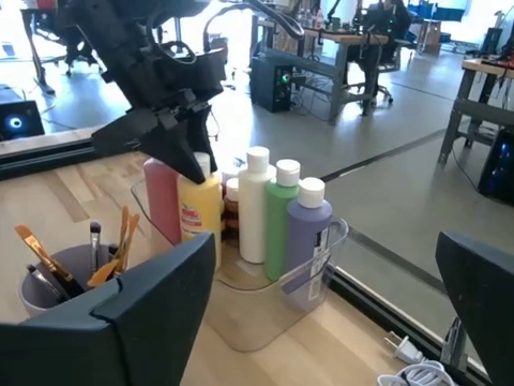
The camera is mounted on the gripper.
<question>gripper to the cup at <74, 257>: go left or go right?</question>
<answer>Left.</answer>
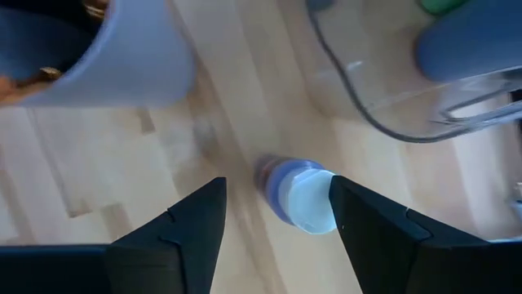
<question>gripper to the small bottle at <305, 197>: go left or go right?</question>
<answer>Right.</answer>
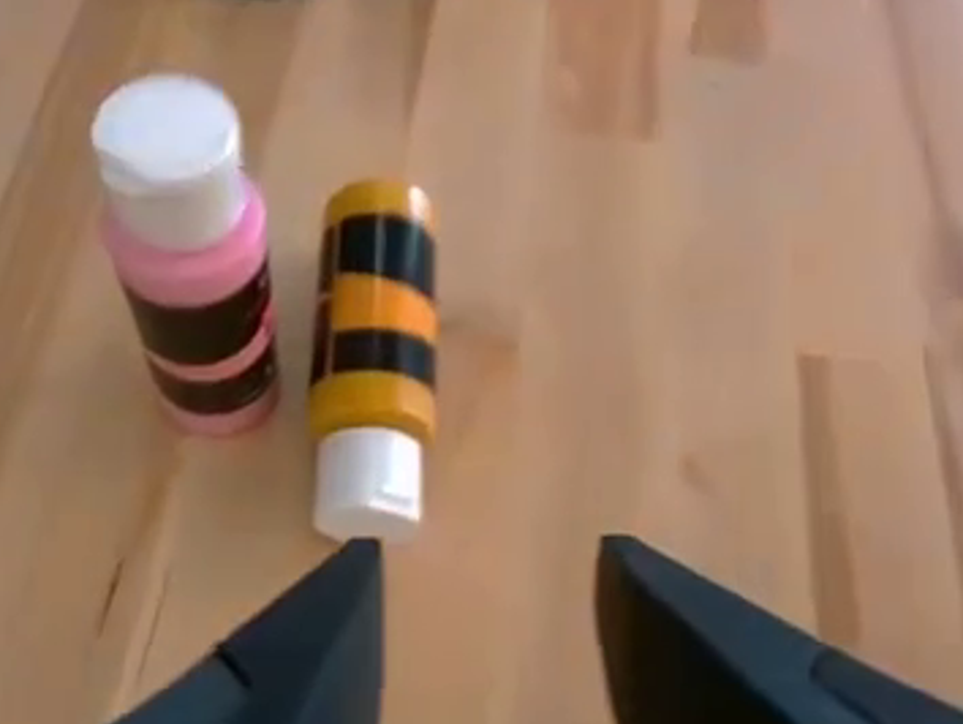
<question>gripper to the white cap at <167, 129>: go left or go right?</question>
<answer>Left.</answer>
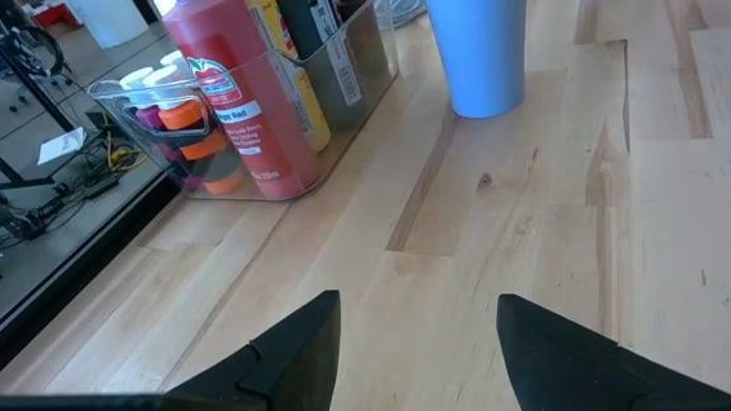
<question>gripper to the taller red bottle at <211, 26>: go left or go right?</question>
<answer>Left.</answer>
